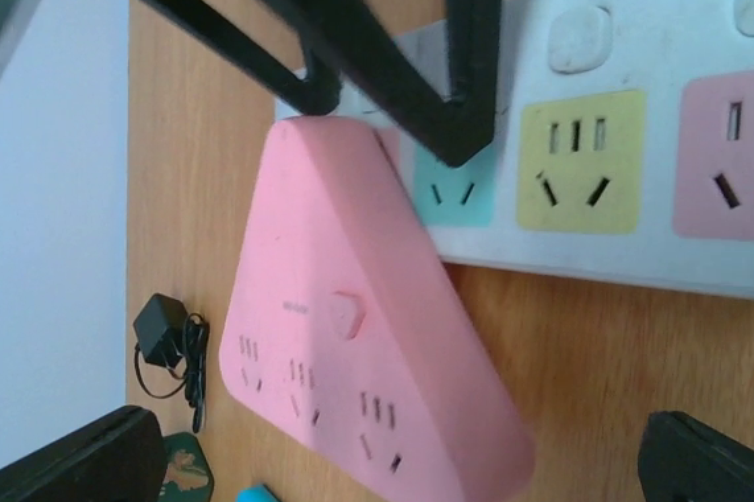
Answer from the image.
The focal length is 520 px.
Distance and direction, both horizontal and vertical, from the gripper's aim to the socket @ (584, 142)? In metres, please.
right 0.045 m, up 0.041 m
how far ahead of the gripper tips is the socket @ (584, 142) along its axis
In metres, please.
0.058 m
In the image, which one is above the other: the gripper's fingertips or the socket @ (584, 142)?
the socket @ (584, 142)
